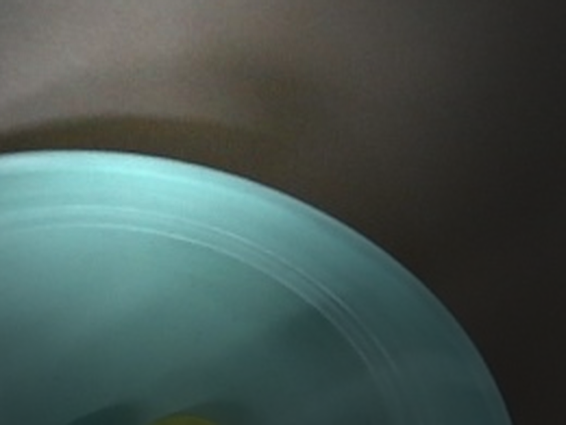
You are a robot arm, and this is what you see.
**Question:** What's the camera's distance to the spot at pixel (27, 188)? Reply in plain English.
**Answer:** The spot at pixel (27, 188) has a depth from the camera of 0.155 metres.

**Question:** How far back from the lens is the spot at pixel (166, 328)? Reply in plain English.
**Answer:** The spot at pixel (166, 328) has a depth from the camera of 0.183 metres.

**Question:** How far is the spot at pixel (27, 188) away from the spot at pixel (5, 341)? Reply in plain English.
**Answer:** The actual distance between the spot at pixel (27, 188) and the spot at pixel (5, 341) is close to 0.042 metres.

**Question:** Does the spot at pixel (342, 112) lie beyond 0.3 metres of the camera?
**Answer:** No

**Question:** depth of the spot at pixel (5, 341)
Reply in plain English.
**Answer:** From the lens, the spot at pixel (5, 341) is about 0.178 metres away.

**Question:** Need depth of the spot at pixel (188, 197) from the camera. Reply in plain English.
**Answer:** From the viewpoint of this photo, the spot at pixel (188, 197) is 0.158 metres away.

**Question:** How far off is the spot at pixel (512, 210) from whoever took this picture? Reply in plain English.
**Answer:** The distance between the lens and the spot at pixel (512, 210) is 0.192 metres.

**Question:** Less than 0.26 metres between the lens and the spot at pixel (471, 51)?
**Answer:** Yes

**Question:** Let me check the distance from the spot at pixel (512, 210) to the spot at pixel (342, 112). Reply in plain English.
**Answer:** distance from the spot at pixel (512, 210) to the spot at pixel (342, 112) is roughly 0.044 metres

